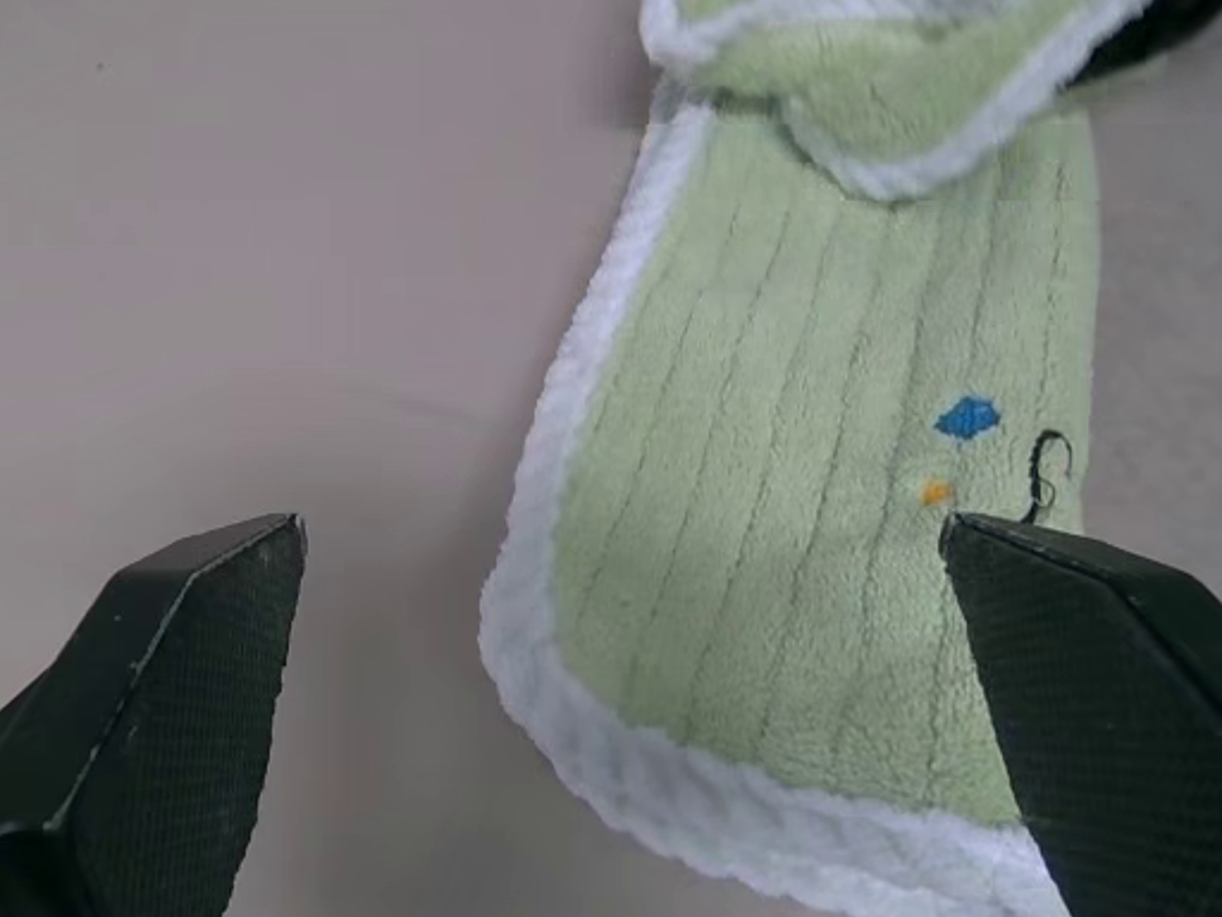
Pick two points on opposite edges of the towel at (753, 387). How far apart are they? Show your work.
Actual size ≈ 10.4 cm
Endpoints: (554, 365), (1086, 424)
Apparent size = √((1086 - 554)² + (424 - 365)²) = 535 px
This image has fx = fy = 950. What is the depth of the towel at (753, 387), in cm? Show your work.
Distance = focal length × actual size / apparent size = 950 × 10.4 / 535 = 18.5 cm
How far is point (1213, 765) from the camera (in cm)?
6.2
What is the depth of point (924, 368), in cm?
19.0
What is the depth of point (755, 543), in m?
0.17
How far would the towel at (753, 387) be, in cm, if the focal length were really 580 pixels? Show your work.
Distance = focal length × actual size / apparent size = 580 × 10.4 / 535 = 11.3 cm
